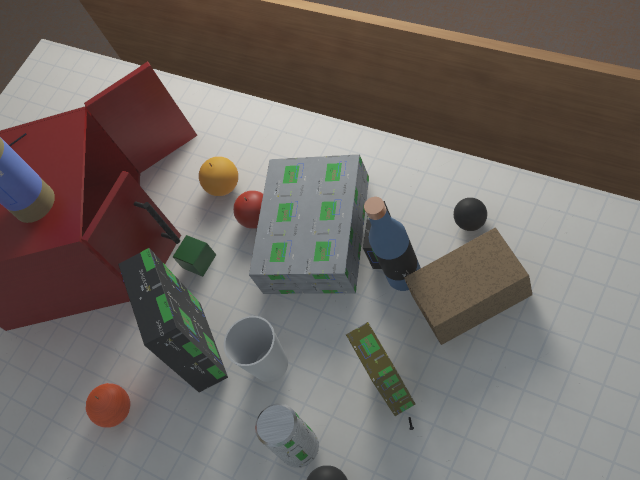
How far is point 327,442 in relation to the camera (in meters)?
1.398

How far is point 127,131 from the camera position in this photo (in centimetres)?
168.2

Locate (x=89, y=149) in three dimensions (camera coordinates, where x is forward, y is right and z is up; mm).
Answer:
(1689, -439, 172)

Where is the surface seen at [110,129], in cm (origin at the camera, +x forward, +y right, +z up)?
(165.7, -39.1, 20.6)

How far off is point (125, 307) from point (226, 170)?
31.3 centimetres

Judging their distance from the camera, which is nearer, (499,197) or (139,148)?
(499,197)

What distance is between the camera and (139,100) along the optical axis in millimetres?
1643

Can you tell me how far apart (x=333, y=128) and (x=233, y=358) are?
1.705 feet

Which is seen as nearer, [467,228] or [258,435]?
[258,435]

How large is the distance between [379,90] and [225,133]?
0.334m

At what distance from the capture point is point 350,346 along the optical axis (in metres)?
1.467

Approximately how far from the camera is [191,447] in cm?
145.8

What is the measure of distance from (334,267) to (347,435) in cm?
27.1

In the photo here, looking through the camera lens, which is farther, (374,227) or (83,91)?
(83,91)

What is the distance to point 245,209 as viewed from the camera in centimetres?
158.6

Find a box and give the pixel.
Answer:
(172, 321)

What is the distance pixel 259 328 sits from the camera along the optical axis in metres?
1.445

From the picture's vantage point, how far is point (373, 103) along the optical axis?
1895mm
